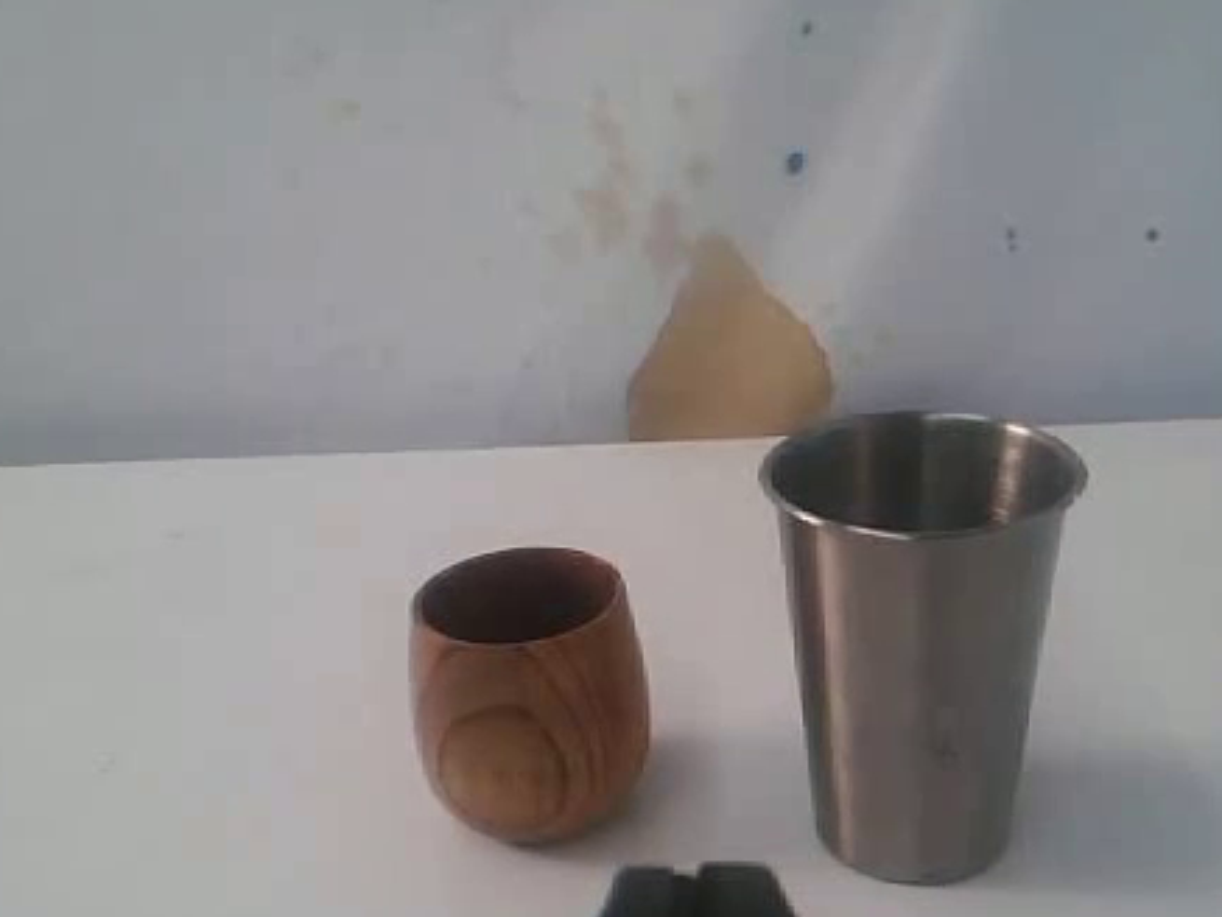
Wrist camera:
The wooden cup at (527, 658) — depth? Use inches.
14.9 in
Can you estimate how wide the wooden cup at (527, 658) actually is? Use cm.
6.8 cm
